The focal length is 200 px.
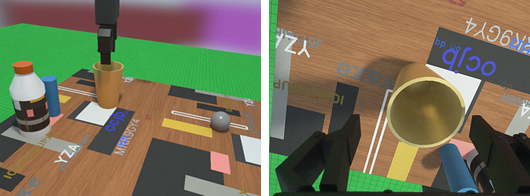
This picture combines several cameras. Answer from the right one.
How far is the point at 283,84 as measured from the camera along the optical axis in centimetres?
26.4

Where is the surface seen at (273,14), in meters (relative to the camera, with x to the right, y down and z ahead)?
(-0.693, -0.462, 1.096)

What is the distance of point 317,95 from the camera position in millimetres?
271

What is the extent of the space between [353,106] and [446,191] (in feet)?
0.901

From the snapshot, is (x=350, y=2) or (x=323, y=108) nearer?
(x=350, y=2)

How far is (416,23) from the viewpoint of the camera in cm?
23.8

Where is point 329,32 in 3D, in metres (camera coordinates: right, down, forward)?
(-0.084, -0.080, 0.240)

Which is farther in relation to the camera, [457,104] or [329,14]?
[329,14]

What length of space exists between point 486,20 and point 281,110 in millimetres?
294

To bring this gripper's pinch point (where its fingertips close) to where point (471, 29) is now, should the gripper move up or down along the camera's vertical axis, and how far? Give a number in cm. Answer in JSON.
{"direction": "up", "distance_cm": 10.5}

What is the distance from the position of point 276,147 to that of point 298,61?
0.144 meters

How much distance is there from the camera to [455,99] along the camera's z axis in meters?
0.181

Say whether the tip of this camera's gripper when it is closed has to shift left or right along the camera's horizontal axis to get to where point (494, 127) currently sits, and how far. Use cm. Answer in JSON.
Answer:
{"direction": "right", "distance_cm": 12.8}

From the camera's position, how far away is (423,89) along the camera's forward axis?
0.266 metres

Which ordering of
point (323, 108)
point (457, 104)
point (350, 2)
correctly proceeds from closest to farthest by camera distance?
point (457, 104)
point (350, 2)
point (323, 108)

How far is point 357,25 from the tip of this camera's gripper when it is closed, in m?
0.149

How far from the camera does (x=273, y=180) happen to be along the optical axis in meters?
1.540

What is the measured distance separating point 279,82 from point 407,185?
1.524 m

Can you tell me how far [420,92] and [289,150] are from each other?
0.219m

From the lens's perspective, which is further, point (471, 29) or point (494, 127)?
point (494, 127)

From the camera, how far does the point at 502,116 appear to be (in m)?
0.288

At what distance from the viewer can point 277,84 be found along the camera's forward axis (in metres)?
0.264

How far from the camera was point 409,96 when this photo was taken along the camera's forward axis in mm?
266

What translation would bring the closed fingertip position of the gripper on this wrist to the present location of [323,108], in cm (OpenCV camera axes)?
(-11.9, -0.8, 12.0)

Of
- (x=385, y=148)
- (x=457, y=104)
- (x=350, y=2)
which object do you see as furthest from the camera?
(x=385, y=148)

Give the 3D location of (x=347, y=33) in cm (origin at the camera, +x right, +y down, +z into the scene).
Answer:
(-6.3, -7.8, 24.1)

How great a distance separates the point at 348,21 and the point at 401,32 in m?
0.063
